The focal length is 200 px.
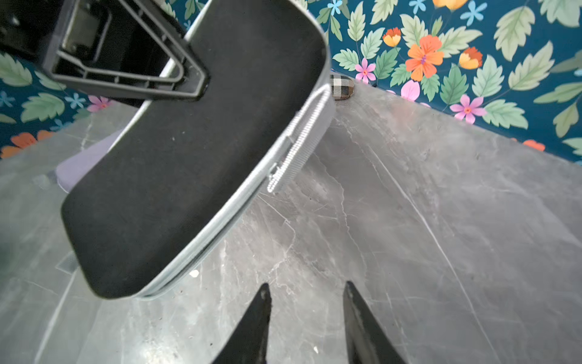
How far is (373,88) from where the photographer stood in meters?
0.507

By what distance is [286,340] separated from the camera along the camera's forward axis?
0.232 m

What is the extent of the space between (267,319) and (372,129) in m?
0.396

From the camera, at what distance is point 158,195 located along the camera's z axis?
11.1 centimetres

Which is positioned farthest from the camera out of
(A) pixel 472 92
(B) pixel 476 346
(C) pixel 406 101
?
(C) pixel 406 101

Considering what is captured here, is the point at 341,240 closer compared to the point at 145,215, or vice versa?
the point at 145,215

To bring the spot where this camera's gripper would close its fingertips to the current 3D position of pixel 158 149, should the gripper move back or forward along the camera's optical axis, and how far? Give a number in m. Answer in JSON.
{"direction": "forward", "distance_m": 0.022}

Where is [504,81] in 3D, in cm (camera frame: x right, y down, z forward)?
(35.7, -15.5, 35.5)

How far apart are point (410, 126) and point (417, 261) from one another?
26.2cm

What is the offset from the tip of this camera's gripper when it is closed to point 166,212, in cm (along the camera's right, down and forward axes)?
(-7.1, -3.4, 1.2)

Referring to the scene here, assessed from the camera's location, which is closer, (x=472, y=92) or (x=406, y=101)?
(x=472, y=92)

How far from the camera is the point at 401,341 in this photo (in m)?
0.228

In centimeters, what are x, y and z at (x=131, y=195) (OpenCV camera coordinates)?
(-9.5, 1.0, 11.5)

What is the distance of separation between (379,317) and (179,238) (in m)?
0.242

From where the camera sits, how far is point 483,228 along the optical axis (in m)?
0.296

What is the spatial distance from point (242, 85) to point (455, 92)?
0.474 metres

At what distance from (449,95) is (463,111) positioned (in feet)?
0.138

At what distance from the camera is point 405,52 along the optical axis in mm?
431

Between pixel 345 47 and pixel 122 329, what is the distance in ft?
2.065

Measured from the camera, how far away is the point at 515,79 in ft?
1.132

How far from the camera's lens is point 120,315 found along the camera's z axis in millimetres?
252

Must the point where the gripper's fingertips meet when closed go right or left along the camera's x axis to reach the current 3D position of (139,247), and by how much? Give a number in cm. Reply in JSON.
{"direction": "left", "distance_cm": 8.5}

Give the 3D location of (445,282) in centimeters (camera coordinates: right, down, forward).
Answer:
(18.4, 12.5, 25.9)

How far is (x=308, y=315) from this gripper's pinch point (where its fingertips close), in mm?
182

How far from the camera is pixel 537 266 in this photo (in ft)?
0.869

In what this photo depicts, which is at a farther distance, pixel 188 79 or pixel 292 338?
pixel 292 338

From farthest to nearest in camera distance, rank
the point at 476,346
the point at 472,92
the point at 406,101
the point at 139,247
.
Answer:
the point at 406,101 > the point at 472,92 > the point at 476,346 > the point at 139,247
